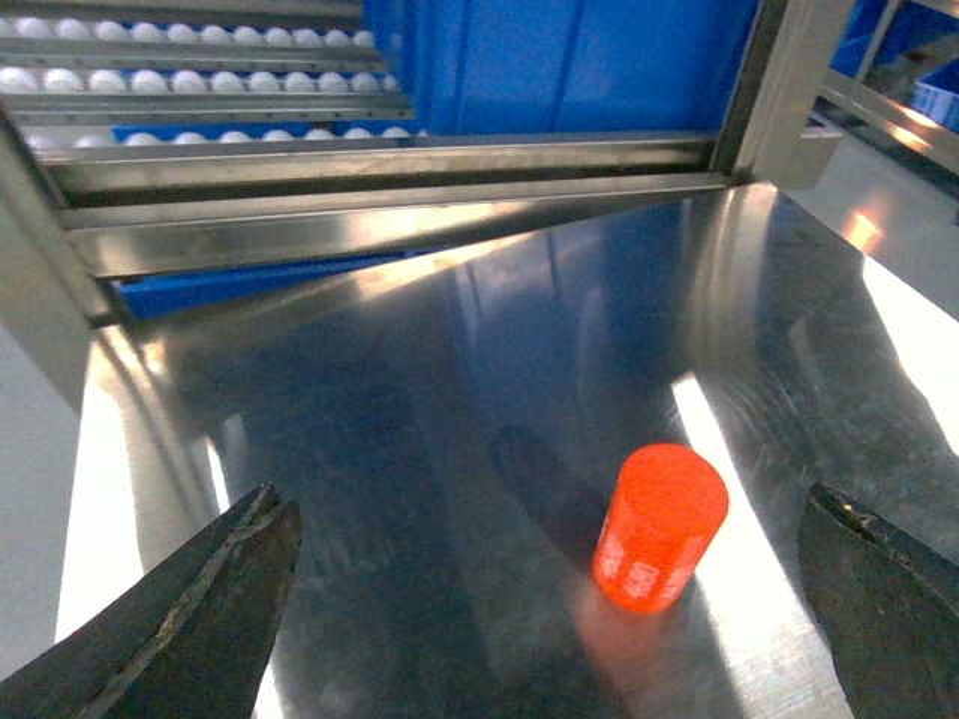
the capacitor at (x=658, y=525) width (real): 1.7 inches.
